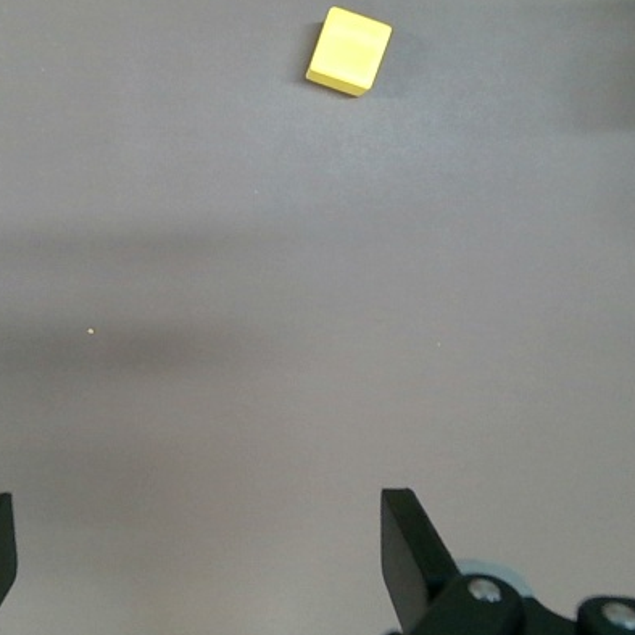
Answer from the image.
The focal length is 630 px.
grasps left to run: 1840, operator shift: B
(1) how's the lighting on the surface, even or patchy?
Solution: It's soft but a bit patchy, with some darker shadowy bands across the surface.
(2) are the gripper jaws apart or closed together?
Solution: The jaws are wide apart.
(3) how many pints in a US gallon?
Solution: There are 8 US pints in a US gallon.
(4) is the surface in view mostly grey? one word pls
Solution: Yes
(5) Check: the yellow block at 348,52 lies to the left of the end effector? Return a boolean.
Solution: false
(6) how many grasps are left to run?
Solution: There are 1840 grasps left to run.
